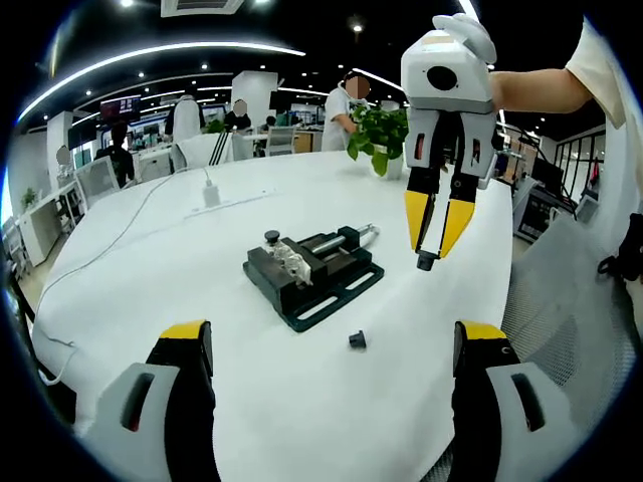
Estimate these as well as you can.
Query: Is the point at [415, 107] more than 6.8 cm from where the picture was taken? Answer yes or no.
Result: yes
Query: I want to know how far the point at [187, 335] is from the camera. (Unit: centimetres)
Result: 7.4
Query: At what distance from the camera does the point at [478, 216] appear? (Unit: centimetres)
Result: 53.2
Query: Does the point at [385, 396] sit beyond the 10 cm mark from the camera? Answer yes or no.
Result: yes
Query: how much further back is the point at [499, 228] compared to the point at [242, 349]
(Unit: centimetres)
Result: 30.2
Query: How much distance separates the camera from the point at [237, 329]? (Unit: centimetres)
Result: 19.1
